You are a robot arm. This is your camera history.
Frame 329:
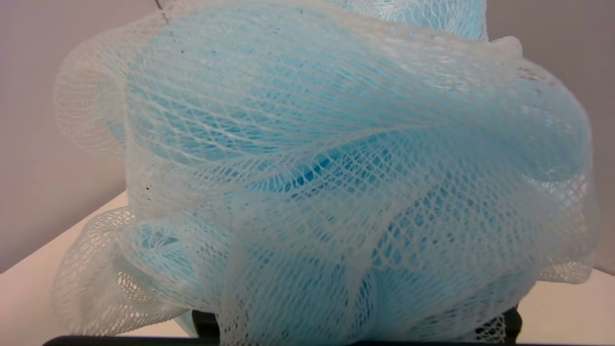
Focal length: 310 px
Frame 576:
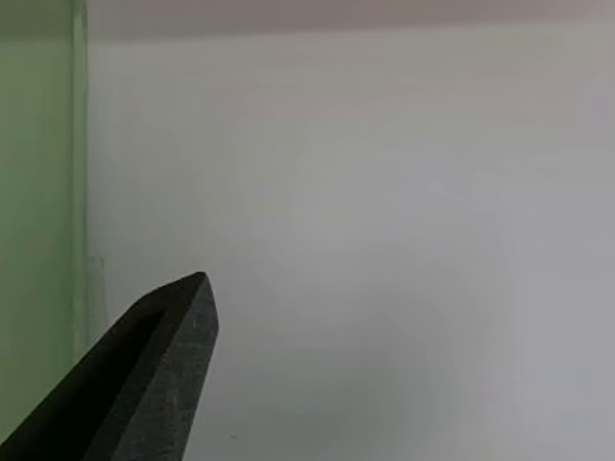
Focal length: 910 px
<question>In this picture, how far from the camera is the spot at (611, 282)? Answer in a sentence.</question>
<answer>The image puts the spot at (611, 282) at a depth of 32.0 centimeters.</answer>
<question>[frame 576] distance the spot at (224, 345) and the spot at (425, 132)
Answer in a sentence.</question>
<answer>As the crow flies, the spot at (224, 345) to the spot at (425, 132) is 10.9 centimeters.</answer>
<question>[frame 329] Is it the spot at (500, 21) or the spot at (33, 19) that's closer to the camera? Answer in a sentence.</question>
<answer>From the camera's viewpoint, the closer of the spot at (500, 21) and the spot at (33, 19) is the spot at (500, 21).</answer>
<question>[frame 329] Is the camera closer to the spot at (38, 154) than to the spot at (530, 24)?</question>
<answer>no</answer>
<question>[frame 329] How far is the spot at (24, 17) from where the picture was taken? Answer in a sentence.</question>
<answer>In camera coordinates, the spot at (24, 17) has a depth of 37.0 centimeters.</answer>
